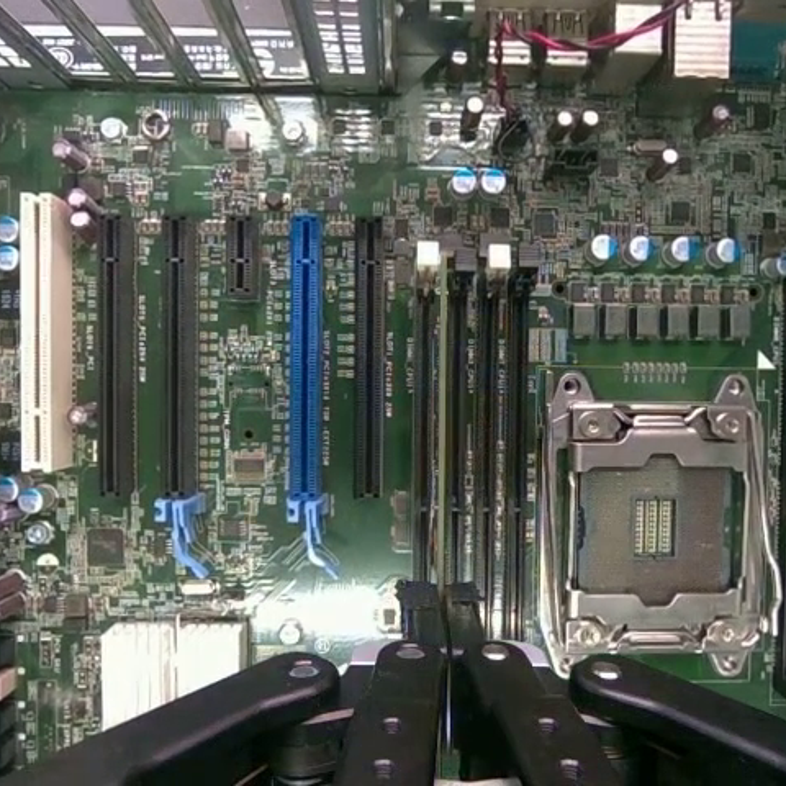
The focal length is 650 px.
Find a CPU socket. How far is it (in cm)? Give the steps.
Pixel: (660, 564)
Opposite edges: (657, 651), (662, 403)
Size in the image = √((662 - 657)² + (651 - 403)²) = 248 px
Real size ≈ 8.3 cm
Distance = focal length · real size / size in the image = 650 · 8.3 / 248 = 21.8 cm
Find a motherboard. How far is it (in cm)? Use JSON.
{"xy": [562, 356], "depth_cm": 21.7}
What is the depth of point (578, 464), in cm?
21.2
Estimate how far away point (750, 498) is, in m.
0.218
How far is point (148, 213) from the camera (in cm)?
21.2
